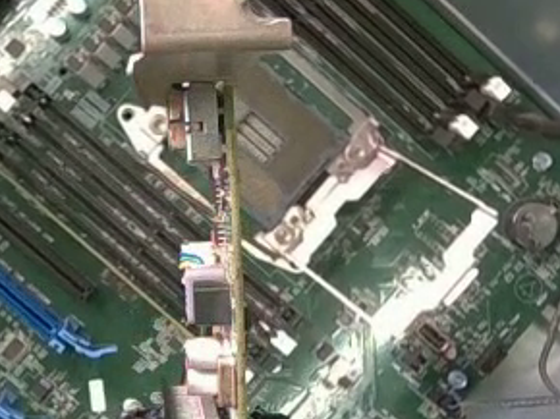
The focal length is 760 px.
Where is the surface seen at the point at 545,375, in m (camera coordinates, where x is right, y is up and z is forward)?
(0.107, -0.068, 0.329)

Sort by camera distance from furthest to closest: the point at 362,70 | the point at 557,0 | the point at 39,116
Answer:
the point at 362,70
the point at 39,116
the point at 557,0

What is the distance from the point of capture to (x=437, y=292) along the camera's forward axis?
28.6 cm

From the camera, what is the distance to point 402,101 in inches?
13.09

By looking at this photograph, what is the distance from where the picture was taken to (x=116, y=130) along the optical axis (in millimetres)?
312

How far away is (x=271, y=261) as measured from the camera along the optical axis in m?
0.325

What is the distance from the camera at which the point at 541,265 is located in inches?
13.73

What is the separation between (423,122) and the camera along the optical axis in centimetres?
33.4

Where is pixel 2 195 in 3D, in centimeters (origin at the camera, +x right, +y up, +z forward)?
(-11.4, 0.6, 30.2)

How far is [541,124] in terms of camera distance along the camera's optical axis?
31.5 centimetres

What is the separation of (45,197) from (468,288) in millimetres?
184

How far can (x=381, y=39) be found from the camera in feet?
1.082

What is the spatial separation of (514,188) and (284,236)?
10.3cm

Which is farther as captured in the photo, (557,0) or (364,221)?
(364,221)

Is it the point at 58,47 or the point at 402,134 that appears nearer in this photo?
the point at 58,47

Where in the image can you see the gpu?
(207,35)

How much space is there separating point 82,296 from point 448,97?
0.175 m

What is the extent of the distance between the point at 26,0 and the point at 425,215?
0.191 metres
